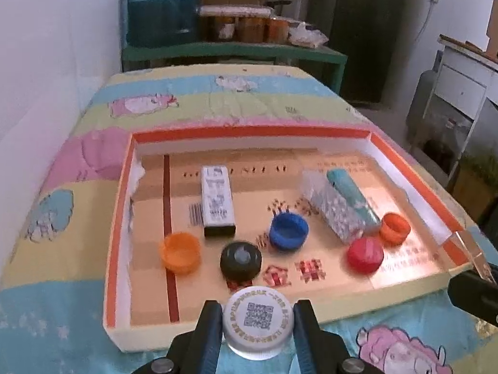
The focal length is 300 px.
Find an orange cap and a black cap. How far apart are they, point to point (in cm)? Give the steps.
Orange cap: pixel (180, 251), depth: about 20.6 cm
Black cap: pixel (241, 259), depth: about 20.5 cm
Gap across the image: about 4.4 cm
Depth gap = 20.6 - 20.5 = 0.1 cm
Total distance = sqrt(gap across the image^2 + depth gap^2) = sqrt(4.4^2 + 0.1^2) = 4.4 cm
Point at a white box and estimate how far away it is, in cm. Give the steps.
Position in the image: (218, 201)
Opposite edges: (200, 203), (232, 200)
Span in pixels = sqrt((232 - 200)^2 + (203 - 200)^2) = 32 px
Actual span: about 2.7 cm
Depth = focal length * actual span / span in pixels = 300 * 2.7 / 32 = 25.3 cm
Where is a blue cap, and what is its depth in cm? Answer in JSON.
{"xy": [288, 232], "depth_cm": 23.8}
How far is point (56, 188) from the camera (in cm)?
26.1
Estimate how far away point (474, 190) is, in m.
1.066
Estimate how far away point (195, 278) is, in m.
0.204
